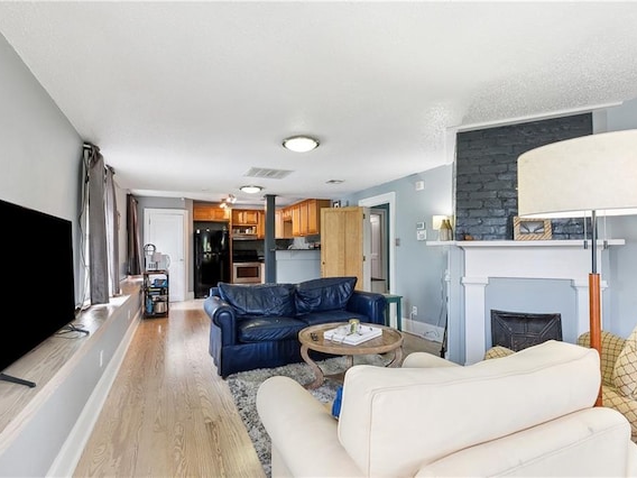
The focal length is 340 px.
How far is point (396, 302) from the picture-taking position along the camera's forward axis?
4.35 m

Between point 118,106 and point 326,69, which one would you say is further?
point 118,106

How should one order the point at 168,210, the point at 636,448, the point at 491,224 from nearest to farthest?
1. the point at 636,448
2. the point at 491,224
3. the point at 168,210

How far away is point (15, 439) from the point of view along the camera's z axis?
1156 millimetres

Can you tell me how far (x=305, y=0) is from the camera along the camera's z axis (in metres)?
1.43

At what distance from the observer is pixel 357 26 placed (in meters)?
1.60

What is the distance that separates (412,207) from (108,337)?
4.04 metres

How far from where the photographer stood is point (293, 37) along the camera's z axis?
5.52 feet

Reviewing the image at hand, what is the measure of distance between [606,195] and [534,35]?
1.05 metres

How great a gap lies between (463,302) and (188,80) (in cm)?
288

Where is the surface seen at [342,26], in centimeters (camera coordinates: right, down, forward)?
(11, -101, 160)

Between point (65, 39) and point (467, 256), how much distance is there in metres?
3.22

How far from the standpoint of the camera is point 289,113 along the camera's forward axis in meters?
2.66

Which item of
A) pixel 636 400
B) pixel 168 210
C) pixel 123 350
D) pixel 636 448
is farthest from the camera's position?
pixel 168 210

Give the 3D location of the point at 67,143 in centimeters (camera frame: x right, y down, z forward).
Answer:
(-211, -81, 276)

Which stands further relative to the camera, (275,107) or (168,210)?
(168,210)

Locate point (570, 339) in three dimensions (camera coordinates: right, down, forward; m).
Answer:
(2.10, 0.84, 2.86)

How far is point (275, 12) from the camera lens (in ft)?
4.92

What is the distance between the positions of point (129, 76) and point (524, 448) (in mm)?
2547

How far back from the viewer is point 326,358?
3.57 m

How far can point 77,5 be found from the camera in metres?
1.42

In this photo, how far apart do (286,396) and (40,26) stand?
2.02m

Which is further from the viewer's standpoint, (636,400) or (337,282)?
(337,282)
